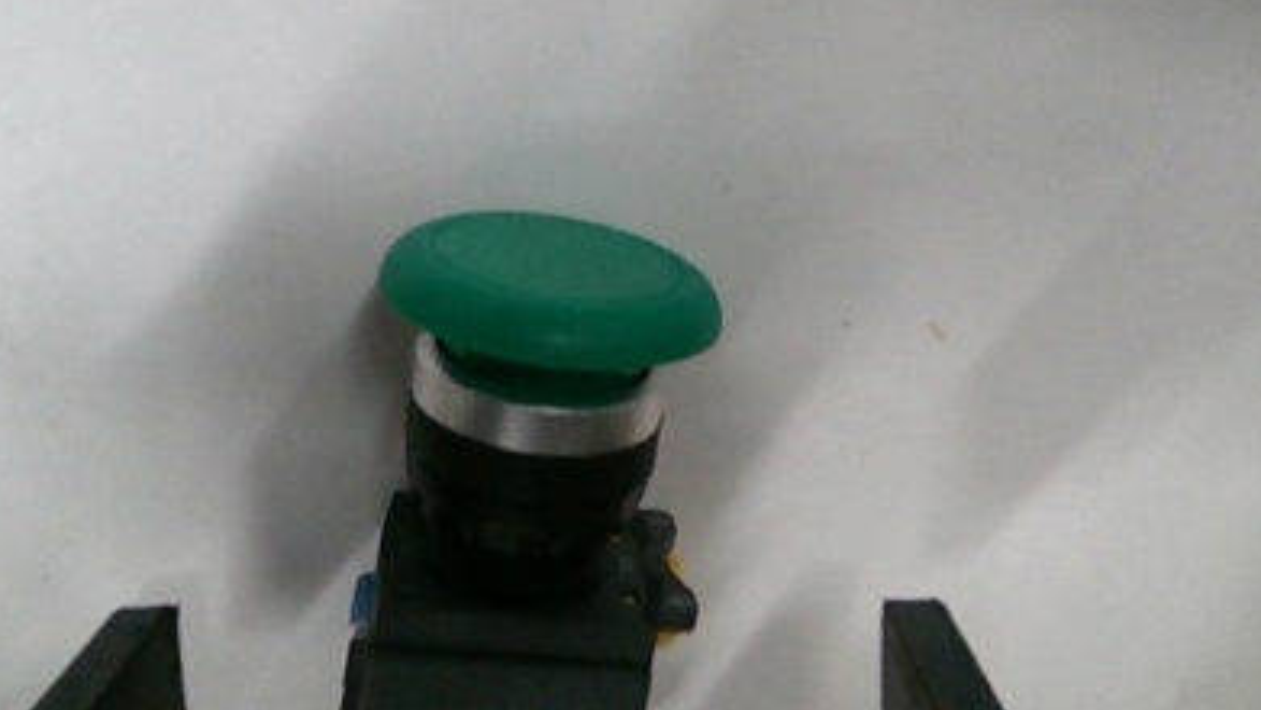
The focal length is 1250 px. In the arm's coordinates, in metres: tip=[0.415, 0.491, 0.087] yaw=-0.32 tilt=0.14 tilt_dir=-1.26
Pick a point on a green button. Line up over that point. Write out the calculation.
Green button: pixel (533, 511)
Spot straight below the gripper: (531, 630)
Error right in the picture: about 0.001 m
Error up in the picture: about 0.029 m
Picture right, in the arm's axes = (cos(yaw), sin(yaw)) = (cos(-0.32), sin(-0.32)) = (0.949, -0.315)
Picture up, in the arm's axes = (-sin(yaw), cos(yaw)) = (0.315, 0.949)
Move = error right * picture right + error up * picture up = 0.001 * (0.949, -0.315) + 0.029 * (0.315, 0.949) = (0.010, 0.027) m
New position = tip + move = (0.415, 0.491) + (0.010, 0.027) = (0.425, 0.518) m
Distance to move = sqrt(0.010^2 + 0.027^2) = 0.029 m
Lined up already (within 0.02 m)? 0.029 >= 0.02, so no
